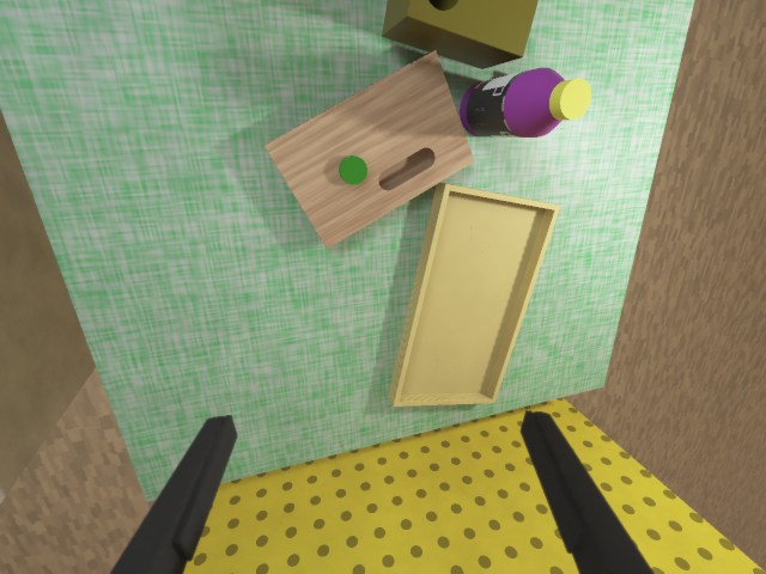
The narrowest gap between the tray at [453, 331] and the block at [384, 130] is 0.5 cm.
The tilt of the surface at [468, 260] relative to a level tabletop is 0 degrees.
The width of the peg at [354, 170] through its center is 2.8 cm.
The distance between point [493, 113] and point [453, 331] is 28.1 cm.
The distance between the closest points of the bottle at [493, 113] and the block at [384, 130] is 1.2 cm.
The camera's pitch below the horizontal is 63 degrees.
